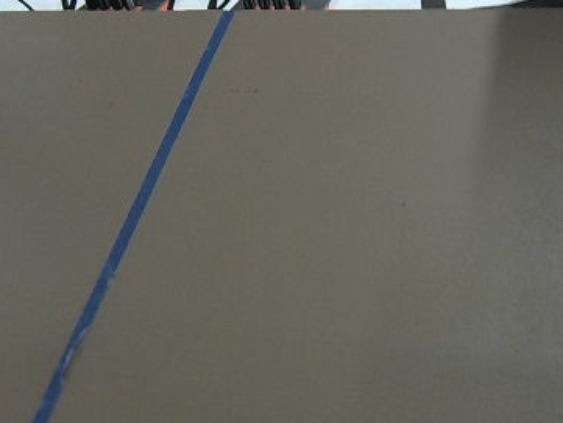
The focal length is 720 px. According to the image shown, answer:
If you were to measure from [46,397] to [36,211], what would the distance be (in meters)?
0.134

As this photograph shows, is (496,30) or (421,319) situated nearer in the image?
(421,319)

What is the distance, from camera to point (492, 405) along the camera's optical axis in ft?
1.124

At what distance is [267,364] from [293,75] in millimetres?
203

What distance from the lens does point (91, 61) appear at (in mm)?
571

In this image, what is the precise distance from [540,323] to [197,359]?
0.185m

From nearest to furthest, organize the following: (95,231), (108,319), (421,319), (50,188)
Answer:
(421,319), (108,319), (95,231), (50,188)

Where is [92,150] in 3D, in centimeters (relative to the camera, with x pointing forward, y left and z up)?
(52.0, 13.1, 4.3)

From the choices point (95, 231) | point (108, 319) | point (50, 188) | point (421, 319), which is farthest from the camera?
point (50, 188)

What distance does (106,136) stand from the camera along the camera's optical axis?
523 millimetres

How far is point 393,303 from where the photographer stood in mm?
386

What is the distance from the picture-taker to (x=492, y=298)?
36.8 centimetres

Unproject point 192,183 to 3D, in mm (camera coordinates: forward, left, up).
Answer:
(475, 57, 18)

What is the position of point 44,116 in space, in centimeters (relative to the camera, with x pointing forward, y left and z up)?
(55.5, 17.5, 7.1)

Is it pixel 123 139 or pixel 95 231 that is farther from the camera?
pixel 123 139

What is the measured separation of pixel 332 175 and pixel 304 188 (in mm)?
19

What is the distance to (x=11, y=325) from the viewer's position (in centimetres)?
46.2

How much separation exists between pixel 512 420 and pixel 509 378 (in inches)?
0.79

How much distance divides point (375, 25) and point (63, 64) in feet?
0.821

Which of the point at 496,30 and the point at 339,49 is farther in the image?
the point at 339,49

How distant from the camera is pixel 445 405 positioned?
0.350m

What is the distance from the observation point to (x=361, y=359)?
1.234ft

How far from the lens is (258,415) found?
0.380m
